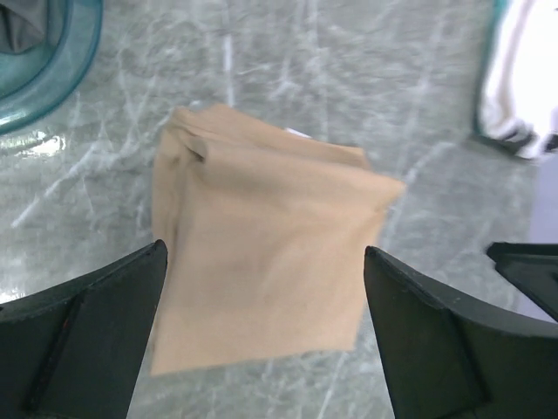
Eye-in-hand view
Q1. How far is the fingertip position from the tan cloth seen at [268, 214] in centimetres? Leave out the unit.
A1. 16.5

